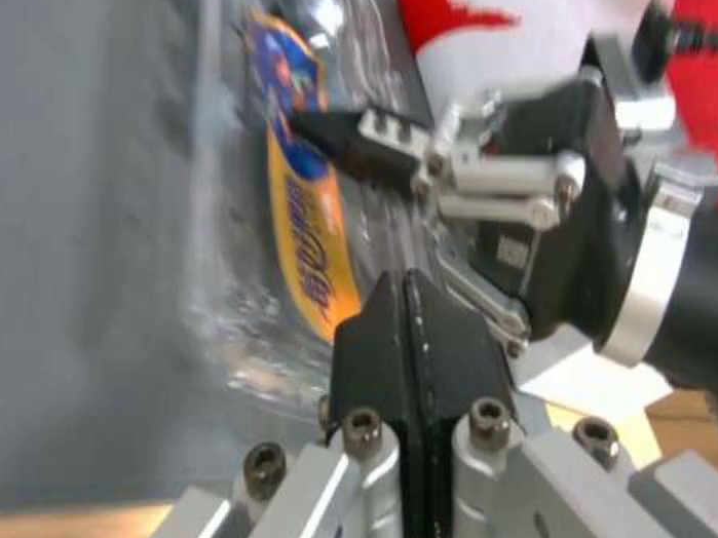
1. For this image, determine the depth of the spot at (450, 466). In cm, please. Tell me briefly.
I'd say 9.4 cm.
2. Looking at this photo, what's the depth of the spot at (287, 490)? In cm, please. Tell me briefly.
The camera is 7.4 cm from the spot at (287, 490).
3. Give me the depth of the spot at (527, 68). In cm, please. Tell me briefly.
Maybe 31.5 cm.
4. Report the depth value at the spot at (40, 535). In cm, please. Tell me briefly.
About 9.7 cm.
